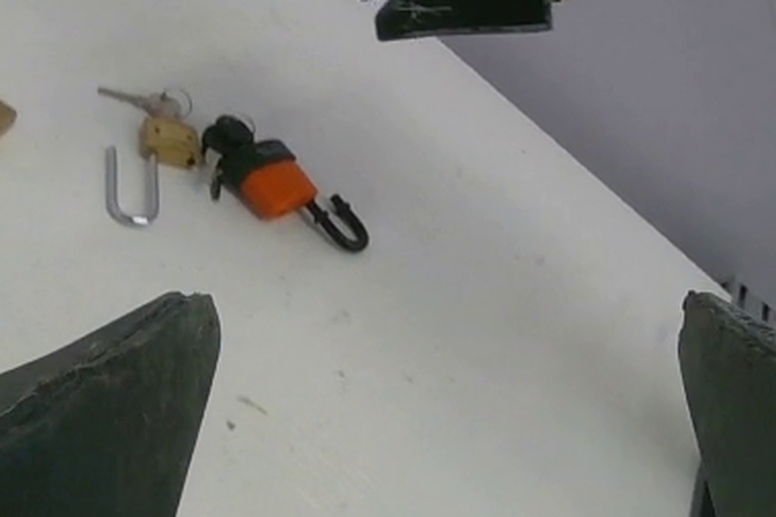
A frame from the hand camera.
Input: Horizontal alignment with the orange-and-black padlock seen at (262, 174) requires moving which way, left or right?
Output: It's left for the orange-and-black padlock seen at (262, 174).
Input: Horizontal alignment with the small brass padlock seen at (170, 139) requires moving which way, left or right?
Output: It's left for the small brass padlock seen at (170, 139).
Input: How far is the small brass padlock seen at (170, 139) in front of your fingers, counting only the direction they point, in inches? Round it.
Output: Still 9 in.
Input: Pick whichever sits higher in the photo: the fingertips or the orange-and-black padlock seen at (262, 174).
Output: In the photo, the orange-and-black padlock seen at (262, 174) appears higher than the fingertips.
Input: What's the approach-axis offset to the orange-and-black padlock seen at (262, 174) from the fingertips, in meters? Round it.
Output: About 0.22 m, forward only.
